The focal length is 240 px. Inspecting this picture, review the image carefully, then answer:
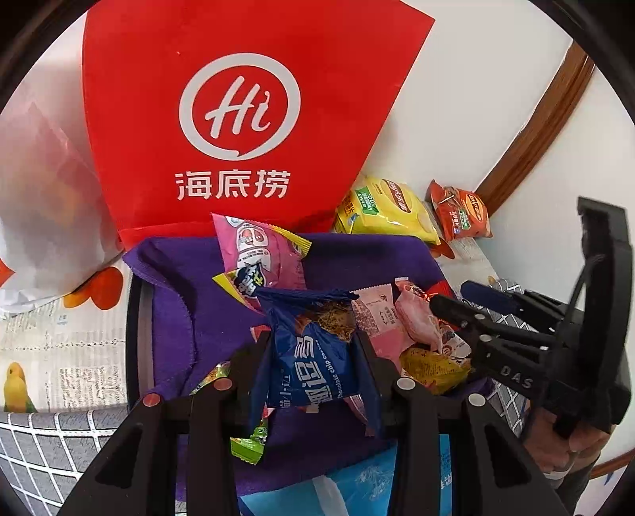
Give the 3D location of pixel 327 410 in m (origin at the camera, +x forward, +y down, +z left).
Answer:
(0.181, 0.111, -0.013)

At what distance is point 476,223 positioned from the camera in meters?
0.41

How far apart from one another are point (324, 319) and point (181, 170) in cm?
14.9

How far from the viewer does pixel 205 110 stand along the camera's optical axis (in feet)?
0.40

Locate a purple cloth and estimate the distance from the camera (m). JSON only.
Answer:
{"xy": [179, 302], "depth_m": 0.184}

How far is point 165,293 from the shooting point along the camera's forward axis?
0.18m

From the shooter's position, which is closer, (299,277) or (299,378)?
(299,378)

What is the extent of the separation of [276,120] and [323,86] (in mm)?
41

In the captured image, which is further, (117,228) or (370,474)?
(117,228)

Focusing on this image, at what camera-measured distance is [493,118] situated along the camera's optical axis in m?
0.29

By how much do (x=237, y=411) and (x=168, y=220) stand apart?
0.596 feet

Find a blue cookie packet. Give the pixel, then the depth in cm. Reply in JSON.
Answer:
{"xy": [314, 349], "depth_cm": 10.5}

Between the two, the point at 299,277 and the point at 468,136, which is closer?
the point at 299,277

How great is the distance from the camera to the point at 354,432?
17.1 centimetres

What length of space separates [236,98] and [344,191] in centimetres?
13.2

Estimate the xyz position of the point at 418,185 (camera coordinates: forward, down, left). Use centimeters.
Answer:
(41.4, -17.3, -20.3)

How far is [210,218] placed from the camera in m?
0.20

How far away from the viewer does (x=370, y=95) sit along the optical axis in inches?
5.51

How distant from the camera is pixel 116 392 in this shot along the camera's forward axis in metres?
0.14
